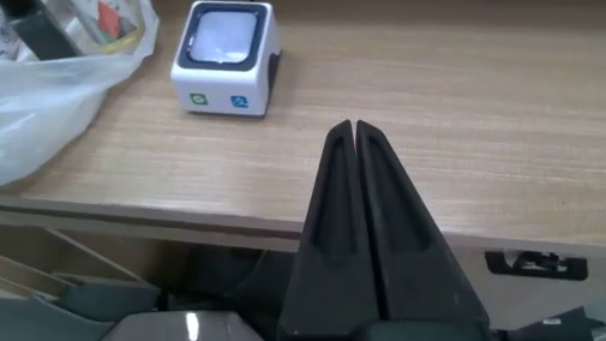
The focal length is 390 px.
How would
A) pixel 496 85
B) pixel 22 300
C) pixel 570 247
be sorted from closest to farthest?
pixel 570 247
pixel 496 85
pixel 22 300

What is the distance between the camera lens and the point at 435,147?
1.319 ft

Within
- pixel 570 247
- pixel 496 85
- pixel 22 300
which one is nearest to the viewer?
pixel 570 247

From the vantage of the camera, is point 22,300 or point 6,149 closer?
point 6,149

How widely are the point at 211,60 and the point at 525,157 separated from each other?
1.097ft

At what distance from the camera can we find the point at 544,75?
0.443m

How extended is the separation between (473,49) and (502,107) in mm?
93

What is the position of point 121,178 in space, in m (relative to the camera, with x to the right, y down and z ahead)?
(-0.183, 0.007, 0.406)

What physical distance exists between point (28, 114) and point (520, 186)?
49.2cm

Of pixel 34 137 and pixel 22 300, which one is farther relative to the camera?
pixel 22 300

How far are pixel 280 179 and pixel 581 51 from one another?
1.315ft

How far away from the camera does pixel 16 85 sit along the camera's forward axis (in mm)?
381

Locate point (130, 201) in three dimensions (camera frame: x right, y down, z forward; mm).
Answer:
(-169, 30, 393)

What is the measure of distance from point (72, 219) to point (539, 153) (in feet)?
1.697

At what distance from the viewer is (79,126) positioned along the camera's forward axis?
44.4 cm

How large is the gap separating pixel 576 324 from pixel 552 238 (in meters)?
0.807

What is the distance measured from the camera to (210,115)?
0.439 meters

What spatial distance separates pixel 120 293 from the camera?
41.26 inches

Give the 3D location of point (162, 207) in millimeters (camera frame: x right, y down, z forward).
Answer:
(-135, 35, 388)

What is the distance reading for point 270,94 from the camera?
1.479ft

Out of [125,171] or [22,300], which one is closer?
[125,171]

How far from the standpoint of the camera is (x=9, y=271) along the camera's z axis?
0.922 m

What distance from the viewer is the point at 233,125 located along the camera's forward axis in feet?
1.413
